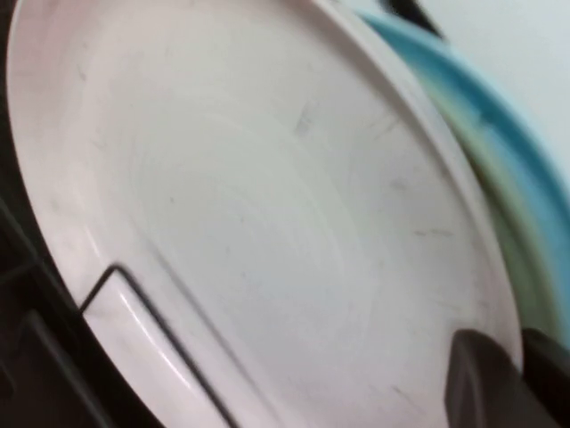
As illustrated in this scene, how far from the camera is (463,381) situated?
10.2 cm

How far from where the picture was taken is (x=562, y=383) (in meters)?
0.09

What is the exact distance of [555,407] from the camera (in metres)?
0.09

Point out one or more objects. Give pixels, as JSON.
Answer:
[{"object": "pale green plate", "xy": [520, 234]}]

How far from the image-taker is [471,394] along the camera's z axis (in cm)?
9.3

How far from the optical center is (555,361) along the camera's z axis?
0.10 meters

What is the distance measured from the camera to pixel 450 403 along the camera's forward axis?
11.4cm

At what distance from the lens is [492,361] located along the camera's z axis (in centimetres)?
9.7

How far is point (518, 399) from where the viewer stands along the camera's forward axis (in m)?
0.09
